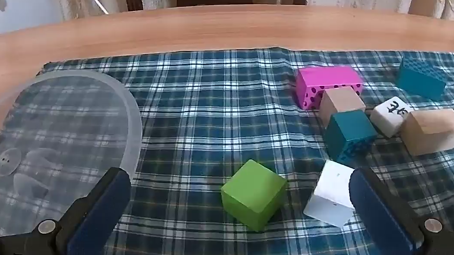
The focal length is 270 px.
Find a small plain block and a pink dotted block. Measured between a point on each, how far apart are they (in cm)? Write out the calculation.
Small plain block: pixel (339, 102), depth: about 20.9 cm
Pink dotted block: pixel (326, 84), depth: about 22.9 cm
Gap across the image: about 1.6 cm
Depth gap = 22.9 - 20.9 = 2.0 cm
Straight-line distance = sqrt(gap across the image^2 + depth gap^2) = sqrt(1.6^2 + 2.0^2) = 2.6 cm
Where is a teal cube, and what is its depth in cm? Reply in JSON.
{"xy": [350, 136], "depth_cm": 18.1}
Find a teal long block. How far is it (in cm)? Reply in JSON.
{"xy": [421, 80], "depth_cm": 25.2}
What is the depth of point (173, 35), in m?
0.36
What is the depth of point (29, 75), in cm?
29.6
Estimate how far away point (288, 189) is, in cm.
17.8
